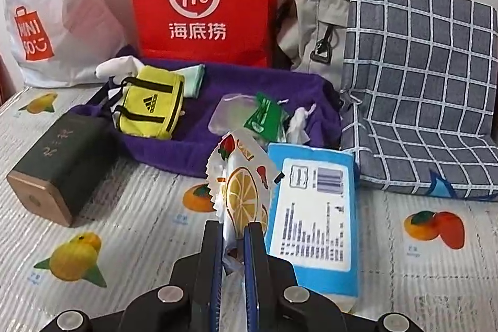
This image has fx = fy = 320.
Is the yellow pouch located at x=149, y=108 neither left of the centre nor in the exact middle of the photo?
Answer: no
Suppose the length of the checked grey cushion located at x=420, y=51 minus the length of the yellow pouch located at x=149, y=108 came out below zero. Must something have gone wrong?
Answer: yes
